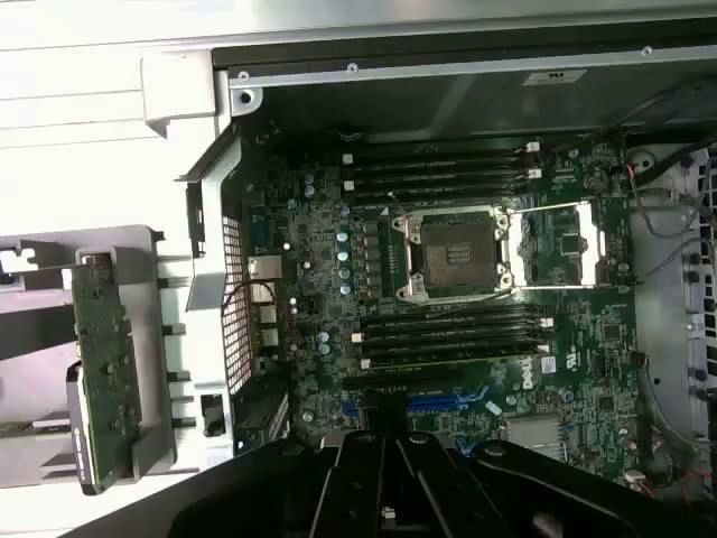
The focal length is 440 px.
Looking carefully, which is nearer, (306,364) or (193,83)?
(193,83)

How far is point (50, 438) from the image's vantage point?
367mm

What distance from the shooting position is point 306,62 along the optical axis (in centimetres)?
20.0

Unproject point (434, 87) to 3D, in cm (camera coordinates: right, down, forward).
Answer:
(4.0, -9.8, 23.0)

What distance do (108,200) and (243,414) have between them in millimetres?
229

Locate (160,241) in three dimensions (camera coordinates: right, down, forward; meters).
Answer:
(-0.166, -0.028, 0.371)

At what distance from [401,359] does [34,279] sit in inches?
11.37

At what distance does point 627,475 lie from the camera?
1.179 feet

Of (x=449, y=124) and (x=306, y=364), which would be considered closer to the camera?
(x=449, y=124)

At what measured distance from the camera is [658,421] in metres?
0.36

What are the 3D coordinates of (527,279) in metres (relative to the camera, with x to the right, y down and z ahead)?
(0.133, 0.004, 0.344)

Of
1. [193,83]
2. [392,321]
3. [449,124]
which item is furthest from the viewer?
[392,321]

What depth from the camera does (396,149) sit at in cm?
34.9

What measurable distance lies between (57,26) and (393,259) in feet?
1.11

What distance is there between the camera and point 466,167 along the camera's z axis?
0.35 m

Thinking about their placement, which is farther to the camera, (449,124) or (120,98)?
(120,98)

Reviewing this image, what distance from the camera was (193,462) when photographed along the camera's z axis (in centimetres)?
37.4

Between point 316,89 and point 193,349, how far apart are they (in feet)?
0.44

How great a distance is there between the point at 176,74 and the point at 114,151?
0.21 m

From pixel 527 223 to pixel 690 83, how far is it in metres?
0.13

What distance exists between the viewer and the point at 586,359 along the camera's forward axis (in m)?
0.36

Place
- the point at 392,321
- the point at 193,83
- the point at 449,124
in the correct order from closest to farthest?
the point at 193,83, the point at 449,124, the point at 392,321

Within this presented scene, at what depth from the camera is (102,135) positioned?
36.6 centimetres
